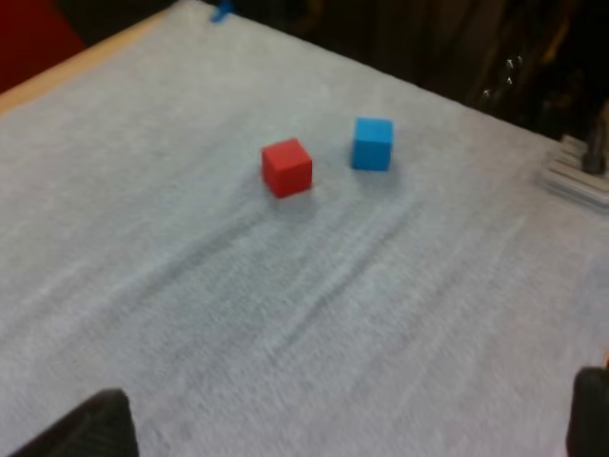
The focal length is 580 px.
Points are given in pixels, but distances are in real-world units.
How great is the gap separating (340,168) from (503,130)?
19.6 cm

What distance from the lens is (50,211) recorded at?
54.2 centimetres

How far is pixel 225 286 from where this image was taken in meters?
0.487

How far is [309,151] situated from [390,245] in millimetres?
153

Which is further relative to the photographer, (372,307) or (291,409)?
(372,307)

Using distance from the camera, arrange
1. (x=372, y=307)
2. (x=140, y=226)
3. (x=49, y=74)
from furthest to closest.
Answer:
(x=49, y=74), (x=140, y=226), (x=372, y=307)

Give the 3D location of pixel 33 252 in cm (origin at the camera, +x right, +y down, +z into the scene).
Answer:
(-24.3, 1.2, 50.3)

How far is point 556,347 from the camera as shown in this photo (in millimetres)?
456

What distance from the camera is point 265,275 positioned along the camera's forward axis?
49.8 centimetres

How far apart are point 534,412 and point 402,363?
9.8 cm

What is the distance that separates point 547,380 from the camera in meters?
0.436

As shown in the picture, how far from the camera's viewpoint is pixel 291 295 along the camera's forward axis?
1.587 ft

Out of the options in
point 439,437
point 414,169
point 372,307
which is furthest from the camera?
point 414,169

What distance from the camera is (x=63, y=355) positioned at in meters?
0.435

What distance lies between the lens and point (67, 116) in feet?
2.126

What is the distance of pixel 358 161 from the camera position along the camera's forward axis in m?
0.597

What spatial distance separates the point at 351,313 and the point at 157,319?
0.155m

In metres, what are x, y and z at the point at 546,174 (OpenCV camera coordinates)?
(0.232, -0.065, 0.587)

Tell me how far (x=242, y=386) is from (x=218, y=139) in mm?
300

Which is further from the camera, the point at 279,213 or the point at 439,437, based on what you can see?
the point at 279,213

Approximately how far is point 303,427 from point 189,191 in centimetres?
26.7

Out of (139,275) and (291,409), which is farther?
(139,275)

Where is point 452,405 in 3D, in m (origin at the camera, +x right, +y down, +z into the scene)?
(0.098, 0.120, 0.420)
